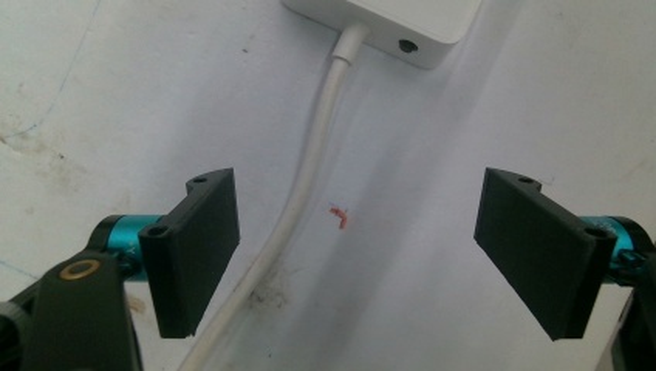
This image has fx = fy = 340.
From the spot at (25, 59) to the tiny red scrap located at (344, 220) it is 17.7 cm.
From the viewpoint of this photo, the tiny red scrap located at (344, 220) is 16.4 cm away.
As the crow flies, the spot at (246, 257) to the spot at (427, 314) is 9.3 cm.
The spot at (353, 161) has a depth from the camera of 16.5 cm.
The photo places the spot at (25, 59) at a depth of 16.6 cm.
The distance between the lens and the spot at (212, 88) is 16.5 cm.
